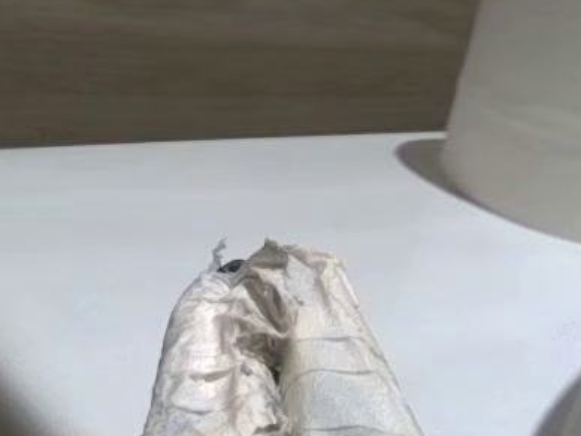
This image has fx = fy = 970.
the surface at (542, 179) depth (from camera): 0.31 meters.
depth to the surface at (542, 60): 0.30 meters.
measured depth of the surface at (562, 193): 0.32 meters.
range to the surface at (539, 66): 0.30 meters.
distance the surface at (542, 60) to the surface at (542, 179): 0.04 meters.
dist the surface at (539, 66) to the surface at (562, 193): 0.04 meters.
